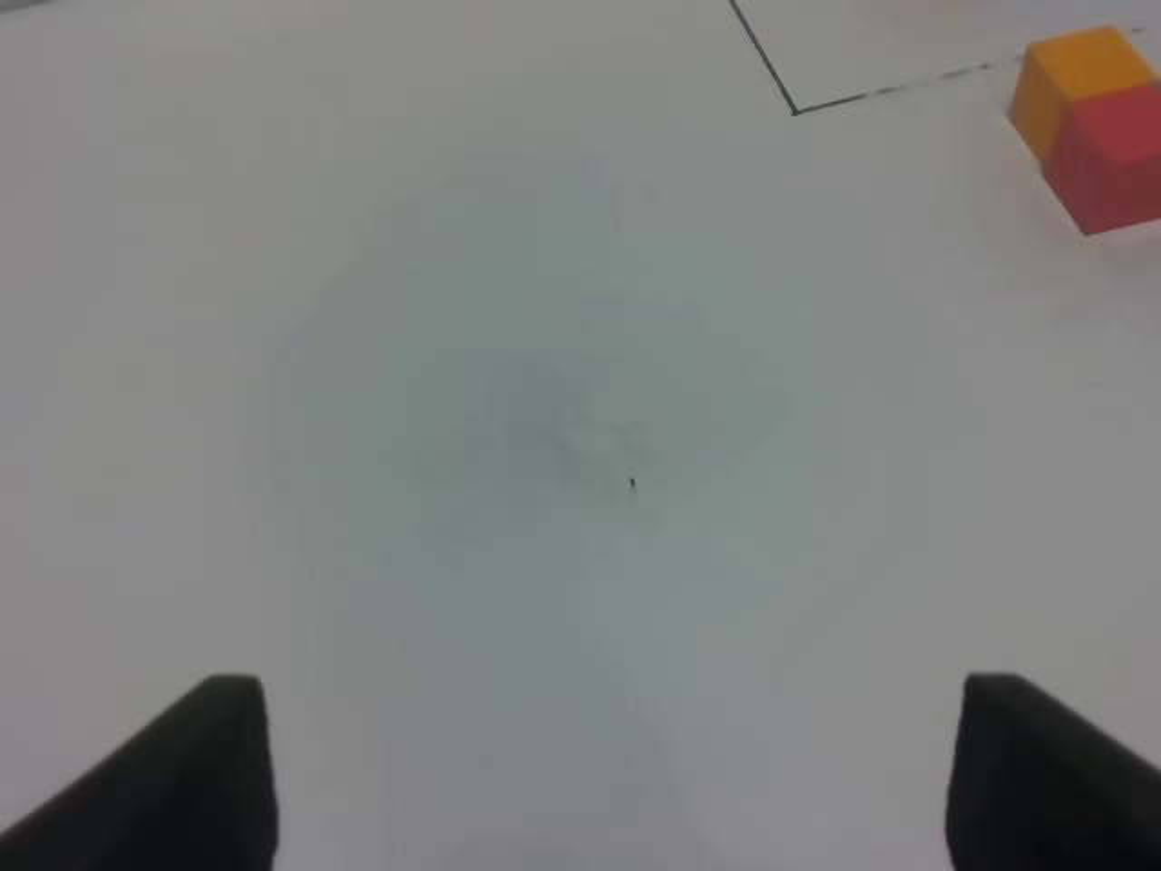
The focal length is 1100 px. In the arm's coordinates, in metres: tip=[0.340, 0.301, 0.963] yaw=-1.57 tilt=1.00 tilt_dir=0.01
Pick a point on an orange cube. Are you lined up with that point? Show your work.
Orange cube: at (1080, 82)
Going straight down, the gripper lands: below the picture
Error right in the picture ≈ 0.207 m
Error up in the picture ≈ 0.348 m
Picture right, in the arm's axes = (cos(yaw), sin(yaw)) = (cos(-1.57), sin(-1.57)) = (0.001, -1.000)
Picture up, in the arm's axes = (-sin(yaw), cos(yaw)) = (1.000, 0.001)
Move = error right × picture right + error up × picture up = 0.207 × (0.001, -1.000) + 0.348 × (1.000, 0.001) = (0.348, -0.207) m
New position = tip + move = (0.340, 0.301) + (0.348, -0.207) = (0.688, 0.094) m
Distance to move = √(0.348² + (-0.207)²) = 0.405 m
Lined up (within 0.02 m)? 0.405 ≥ 0.02, so no
